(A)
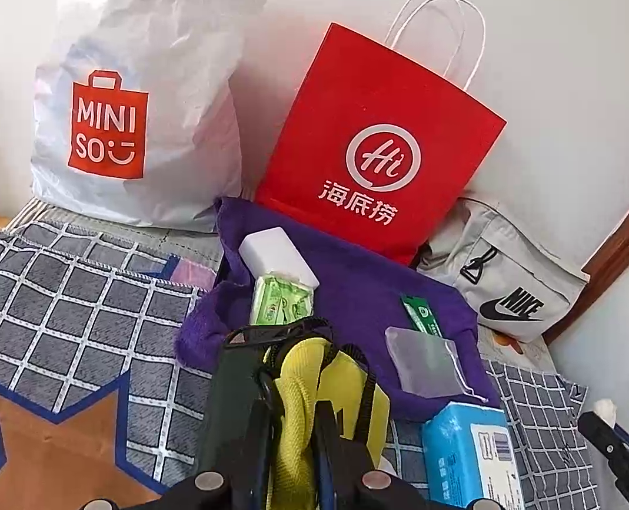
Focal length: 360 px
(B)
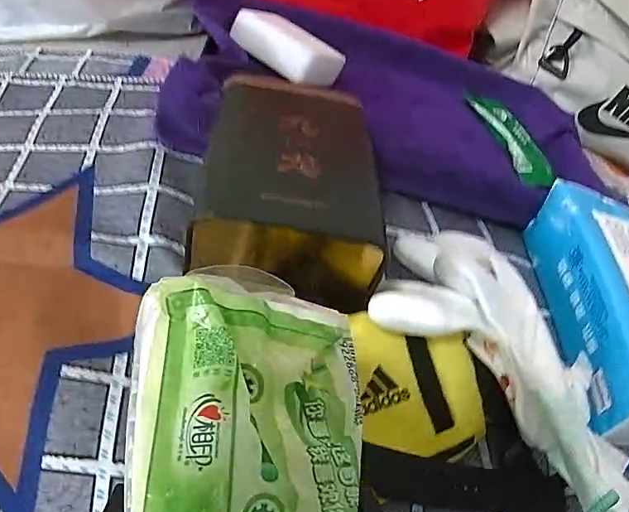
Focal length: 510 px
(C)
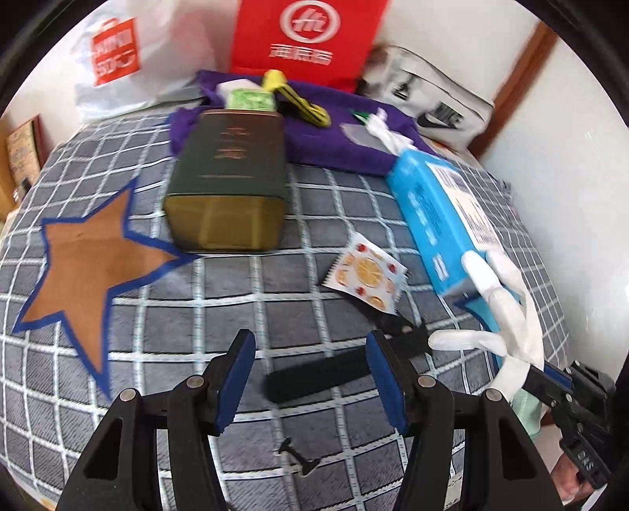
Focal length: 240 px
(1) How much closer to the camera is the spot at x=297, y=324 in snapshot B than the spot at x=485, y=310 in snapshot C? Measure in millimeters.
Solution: 101
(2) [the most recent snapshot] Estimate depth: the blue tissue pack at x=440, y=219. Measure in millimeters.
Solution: 196
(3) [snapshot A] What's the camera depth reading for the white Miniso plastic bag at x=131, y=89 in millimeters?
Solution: 248
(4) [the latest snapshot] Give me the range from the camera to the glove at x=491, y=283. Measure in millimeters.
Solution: 141
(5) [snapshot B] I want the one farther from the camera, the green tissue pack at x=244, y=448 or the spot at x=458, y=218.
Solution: spot at x=458, y=218
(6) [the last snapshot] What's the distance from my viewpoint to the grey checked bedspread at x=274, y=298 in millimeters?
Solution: 168
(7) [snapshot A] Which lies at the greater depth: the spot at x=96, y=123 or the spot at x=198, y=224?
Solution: spot at x=198, y=224
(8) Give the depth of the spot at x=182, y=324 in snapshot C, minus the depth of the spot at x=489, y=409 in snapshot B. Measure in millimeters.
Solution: -88
